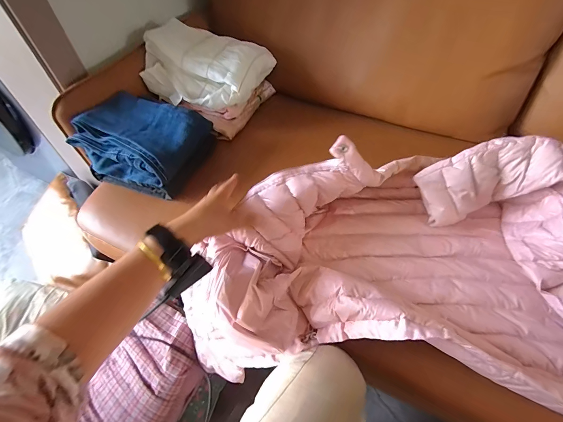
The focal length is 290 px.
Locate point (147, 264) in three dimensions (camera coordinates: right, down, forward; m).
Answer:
(-0.158, 0.063, 0.342)

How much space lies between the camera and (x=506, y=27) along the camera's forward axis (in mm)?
586

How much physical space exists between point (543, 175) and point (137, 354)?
30.18 inches

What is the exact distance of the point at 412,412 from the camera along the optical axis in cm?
67.6

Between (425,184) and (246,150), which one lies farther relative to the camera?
(246,150)

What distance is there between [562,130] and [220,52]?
801 millimetres

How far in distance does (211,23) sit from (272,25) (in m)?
0.229

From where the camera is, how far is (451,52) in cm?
64.1

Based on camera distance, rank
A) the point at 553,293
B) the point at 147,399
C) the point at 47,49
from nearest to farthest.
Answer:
the point at 553,293 → the point at 147,399 → the point at 47,49

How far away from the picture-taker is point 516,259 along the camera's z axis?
478mm

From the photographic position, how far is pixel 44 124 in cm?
92.6

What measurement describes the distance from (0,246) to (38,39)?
2.836ft

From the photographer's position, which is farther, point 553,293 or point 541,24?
point 541,24

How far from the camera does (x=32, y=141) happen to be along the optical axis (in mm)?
950

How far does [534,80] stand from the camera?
62.3cm

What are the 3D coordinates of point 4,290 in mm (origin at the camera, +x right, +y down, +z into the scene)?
(-675, 194, 707)

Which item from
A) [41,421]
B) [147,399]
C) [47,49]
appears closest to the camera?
[41,421]

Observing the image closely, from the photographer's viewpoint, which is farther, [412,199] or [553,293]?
[412,199]

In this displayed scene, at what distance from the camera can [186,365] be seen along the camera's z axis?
0.552 meters

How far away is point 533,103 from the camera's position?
64.6 centimetres

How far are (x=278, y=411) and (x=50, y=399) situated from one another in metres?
0.247

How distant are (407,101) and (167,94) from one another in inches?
23.04

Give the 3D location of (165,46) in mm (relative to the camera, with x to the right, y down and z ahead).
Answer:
(-272, -387, 683)
